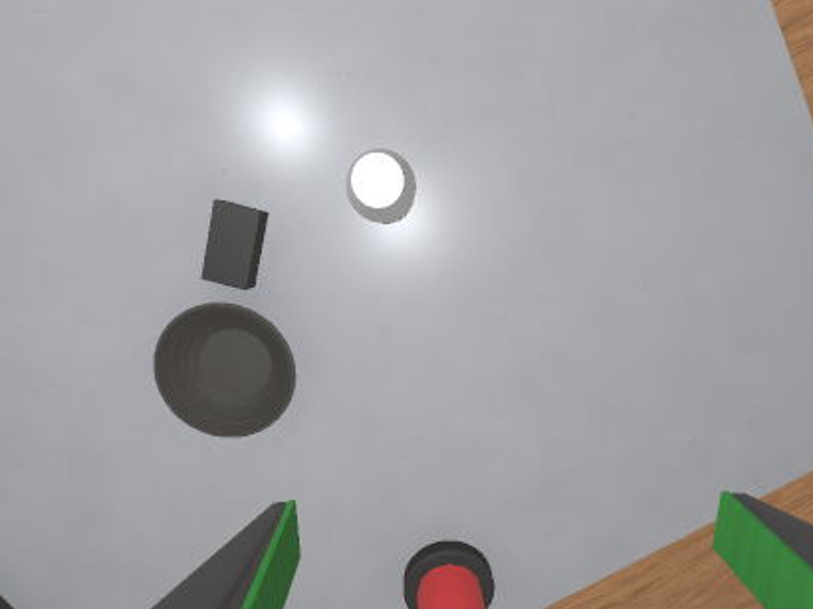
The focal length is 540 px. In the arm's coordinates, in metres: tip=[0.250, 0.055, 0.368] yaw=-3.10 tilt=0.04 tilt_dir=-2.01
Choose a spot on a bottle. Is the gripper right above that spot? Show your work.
Bottle: at (381, 185)
Spot straight below the gripper: (433, 308)
Offset right in the image ≈ -0.036 m
Offset up in the image ≈ 0.093 m
Image right, in the arm's axes = (cos(yaw), sin(yaw)) = (cos(-3.10), sin(-3.10)) = (-0.999, -0.042)
Image up, in the arm's axes = (-sin(yaw), cos(yaw)) = (0.042, -0.999)
Move = offset right × image right + offset up × image up = -0.036 × (-0.999, -0.042) + 0.093 × (0.042, -0.999) = (0.040, -0.091) m
New position = tip + move = (0.250, 0.055) + (0.040, -0.091) = (0.290, -0.036) m
Length of the move = √(0.040² + (-0.091)²) = 0.099 m
Lined up (within 0.02 m)? 0.099 ≥ 0.02, so no
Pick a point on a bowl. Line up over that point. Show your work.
Bowl: at (225, 369)
Spot straight below the gripper: (433, 308)
Offset right in the image ≈ -0.186 m
Offset up in the image ≈ -0.050 m
Image right, in the arm's axes = (cos(yaw), sin(yaw)) = (cos(-3.10), sin(-3.10)) = (-0.999, -0.042)
Image up, in the arm's axes = (-sin(yaw), cos(yaw)) = (0.042, -0.999)
Move = offset right × image right + offset up × image up = -0.186 × (-0.999, -0.042) + (-0.050) × (0.042, -0.999) = (0.184, 0.058) m
New position = tip + move = (0.250, 0.055) + (0.184, 0.058) = (0.434, 0.113) m
Length of the move = √(0.184² + 0.058²) = 0.193 m
Lined up before moving (within 0.02 m)? 0.193 ≥ 0.02, so no
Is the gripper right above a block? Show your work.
Block: at (234, 244)
Spot straight below the gripper: (433, 308)
Offset right in the image ≈ -0.158 m
Offset up in the image ≈ 0.058 m
Image right, in the arm's axes = (cos(yaw), sin(yaw)) = (cos(-3.10), sin(-3.10)) = (-0.999, -0.042)
Image up, in the arm's axes = (-sin(yaw), cos(yaw)) = (0.042, -0.999)
Move = offset right × image right + offset up × image up = -0.158 × (-0.999, -0.042) + 0.058 × (0.042, -0.999) = (0.160, -0.051) m
New position = tip + move = (0.250, 0.055) + (0.160, -0.051) = (0.410, 0.004) m
Length of the move = √(0.160² + (-0.051)²) = 0.168 m
Lined up (within 0.02 m)? 0.168 ≥ 0.02, so no
